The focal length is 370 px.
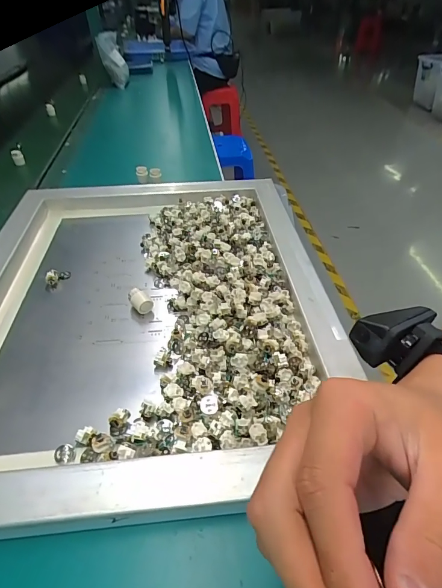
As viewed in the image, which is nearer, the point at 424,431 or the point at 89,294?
the point at 424,431

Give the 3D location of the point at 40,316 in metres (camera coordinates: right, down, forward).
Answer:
(-0.207, 0.026, 0.421)

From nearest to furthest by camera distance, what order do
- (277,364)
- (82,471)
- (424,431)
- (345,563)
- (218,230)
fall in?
1. (345,563)
2. (424,431)
3. (82,471)
4. (277,364)
5. (218,230)

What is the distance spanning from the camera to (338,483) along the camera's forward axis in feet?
0.413

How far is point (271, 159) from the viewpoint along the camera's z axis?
2782mm

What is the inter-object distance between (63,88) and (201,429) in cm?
163.7

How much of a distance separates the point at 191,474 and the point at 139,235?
1.233ft

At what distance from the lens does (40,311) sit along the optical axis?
16.85 inches

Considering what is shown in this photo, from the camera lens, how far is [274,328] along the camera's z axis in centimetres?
38.5

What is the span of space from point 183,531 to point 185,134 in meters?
0.994

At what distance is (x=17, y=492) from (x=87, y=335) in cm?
17.1

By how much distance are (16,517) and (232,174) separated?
170.0cm

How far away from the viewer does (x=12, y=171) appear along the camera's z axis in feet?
2.575

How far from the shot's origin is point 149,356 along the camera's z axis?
381 millimetres

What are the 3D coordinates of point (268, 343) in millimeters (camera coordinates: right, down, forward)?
(46, 49, 361)

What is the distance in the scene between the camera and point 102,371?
37.2 centimetres

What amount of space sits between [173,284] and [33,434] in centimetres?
21.5

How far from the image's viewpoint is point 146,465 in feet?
0.890

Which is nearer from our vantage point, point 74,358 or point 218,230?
point 74,358

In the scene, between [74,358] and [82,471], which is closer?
[82,471]

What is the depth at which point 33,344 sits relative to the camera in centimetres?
38.7

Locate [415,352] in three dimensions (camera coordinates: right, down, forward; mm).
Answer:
(129, 39, 244)

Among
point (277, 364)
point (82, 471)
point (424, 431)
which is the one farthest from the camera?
point (277, 364)
